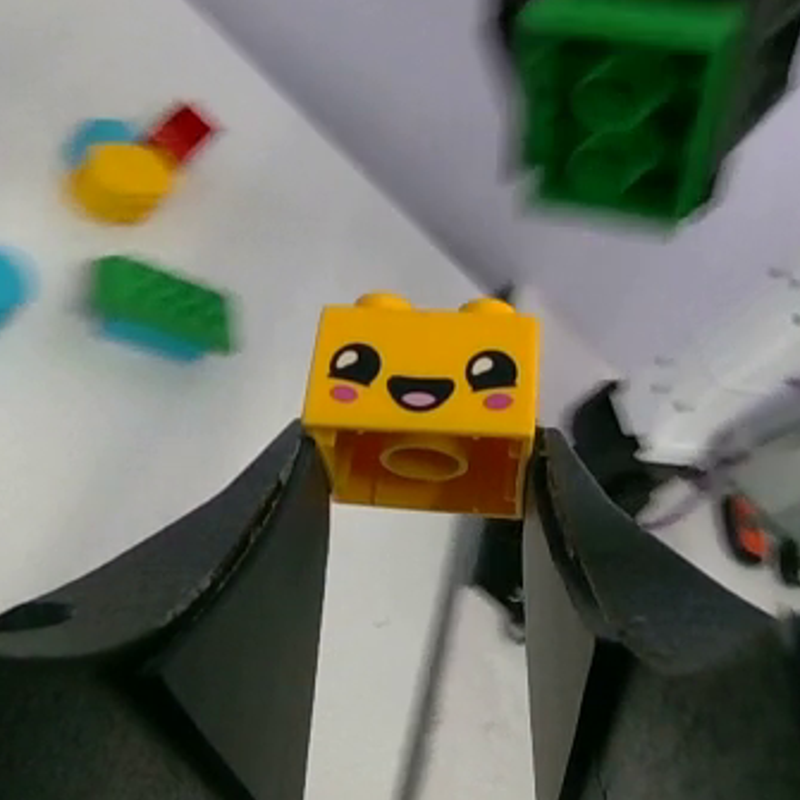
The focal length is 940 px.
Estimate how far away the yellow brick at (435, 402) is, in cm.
13.4
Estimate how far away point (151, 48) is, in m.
0.72
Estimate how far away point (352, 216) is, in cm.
80.6
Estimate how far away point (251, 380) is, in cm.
60.7
